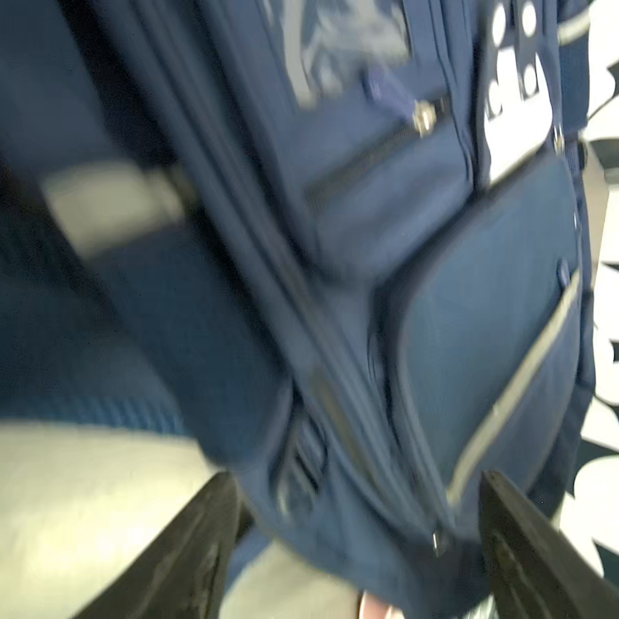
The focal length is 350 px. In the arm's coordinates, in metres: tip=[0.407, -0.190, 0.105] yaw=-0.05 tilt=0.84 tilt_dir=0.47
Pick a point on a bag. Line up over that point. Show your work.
Bag: at (370, 130)
Going straight down, the gripper lands at: (295, 460)
Error right in the picture ≈ 0.040 m
Error up in the picture ≈ 0.106 m
Picture right, in the arm's axes = (cos(yaw), sin(yaw)) = (cos(-0.05), sin(-0.05)) = (0.999, -0.050)
Picture up, in the arm's axes = (-sin(yaw), cos(yaw)) = (0.050, 0.999)
Move = error right · picture right + error up · picture up = 0.040 · (0.999, -0.050) + 0.106 · (0.050, 0.999) = (0.045, 0.104) m
Goal = tip + move = (0.407, -0.190) + (0.045, 0.104) = (0.452, -0.086) m
Length of the move = √(0.045² + 0.104²) = 0.113 m
Lined up to begin with (within 0.02 m)? 0.113 ≥ 0.02, so no
